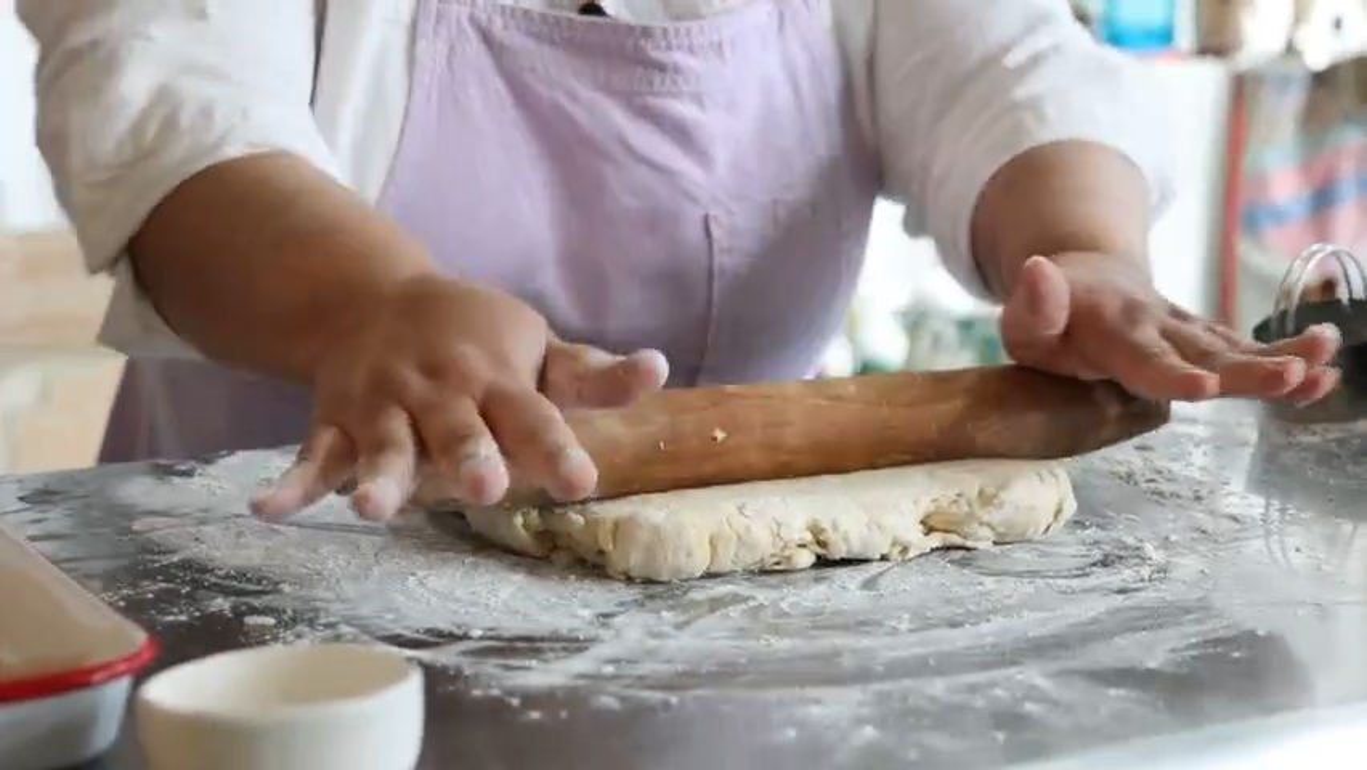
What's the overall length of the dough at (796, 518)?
24.3 centimeters.
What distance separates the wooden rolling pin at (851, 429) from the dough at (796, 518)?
8.0 centimeters.
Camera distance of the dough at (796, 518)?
106.6 centimeters.
